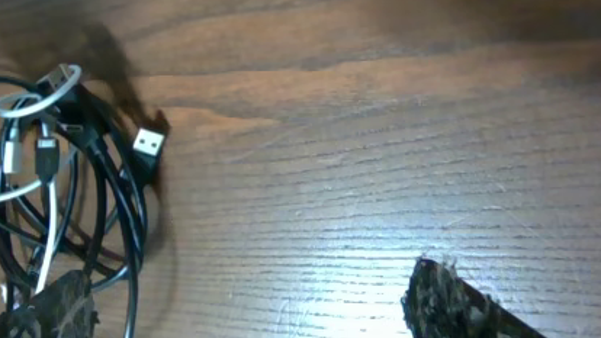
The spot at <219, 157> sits two hundred fourteen millimetres from the camera.
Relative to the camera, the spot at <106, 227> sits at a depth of two hundred thirty-six millimetres.
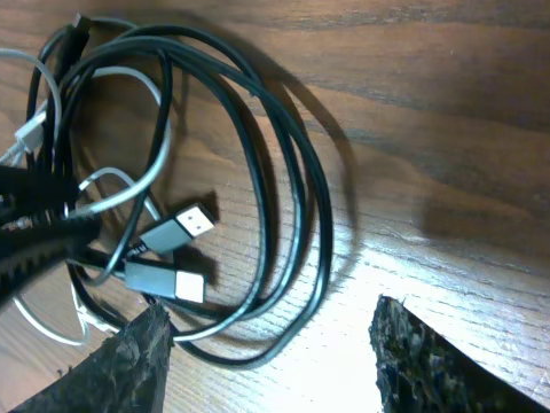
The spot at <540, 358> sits one hundred eight millimetres from the camera.
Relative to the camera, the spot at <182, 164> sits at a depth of one hundred sixty-seven millimetres.
